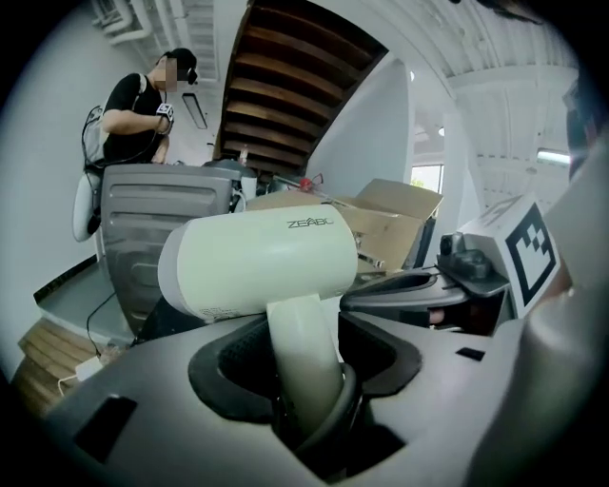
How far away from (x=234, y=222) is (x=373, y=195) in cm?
106.1

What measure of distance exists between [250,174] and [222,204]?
0.88m

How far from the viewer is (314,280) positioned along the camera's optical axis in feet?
0.27

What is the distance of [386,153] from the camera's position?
3.106 ft

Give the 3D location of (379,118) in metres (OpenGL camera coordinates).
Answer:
(0.656, 1.129, -0.972)

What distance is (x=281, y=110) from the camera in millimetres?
1329

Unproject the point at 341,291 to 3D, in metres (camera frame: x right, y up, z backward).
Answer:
(0.024, -0.034, -0.095)

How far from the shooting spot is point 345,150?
1.41m

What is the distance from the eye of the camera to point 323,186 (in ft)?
5.93

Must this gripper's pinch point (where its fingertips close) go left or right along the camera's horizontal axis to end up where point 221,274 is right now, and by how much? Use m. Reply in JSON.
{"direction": "left", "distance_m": 0.053}

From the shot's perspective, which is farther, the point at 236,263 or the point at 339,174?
the point at 339,174

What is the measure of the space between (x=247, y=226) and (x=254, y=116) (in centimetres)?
195.2

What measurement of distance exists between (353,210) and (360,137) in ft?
4.21

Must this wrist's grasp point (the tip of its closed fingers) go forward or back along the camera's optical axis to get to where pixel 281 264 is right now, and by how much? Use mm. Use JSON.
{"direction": "back", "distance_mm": 34}

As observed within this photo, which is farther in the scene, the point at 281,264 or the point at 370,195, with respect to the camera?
the point at 370,195

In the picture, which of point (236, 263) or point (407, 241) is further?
point (407, 241)

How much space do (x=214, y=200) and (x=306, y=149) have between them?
6.140ft

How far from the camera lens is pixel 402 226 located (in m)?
0.55

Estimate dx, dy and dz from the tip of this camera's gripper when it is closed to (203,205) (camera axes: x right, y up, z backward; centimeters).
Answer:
(-33.3, 17.0, -27.7)

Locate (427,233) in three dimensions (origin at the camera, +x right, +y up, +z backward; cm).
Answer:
(130.2, 10.1, -127.5)

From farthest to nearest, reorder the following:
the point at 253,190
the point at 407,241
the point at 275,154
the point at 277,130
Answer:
the point at 275,154 > the point at 277,130 > the point at 253,190 > the point at 407,241

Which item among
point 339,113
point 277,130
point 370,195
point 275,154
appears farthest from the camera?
point 275,154

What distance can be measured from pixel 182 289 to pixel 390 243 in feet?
2.14

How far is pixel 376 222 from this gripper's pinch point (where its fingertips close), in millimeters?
467

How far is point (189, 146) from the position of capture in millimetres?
2157

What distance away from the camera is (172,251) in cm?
7.0

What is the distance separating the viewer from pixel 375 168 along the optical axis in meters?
1.06
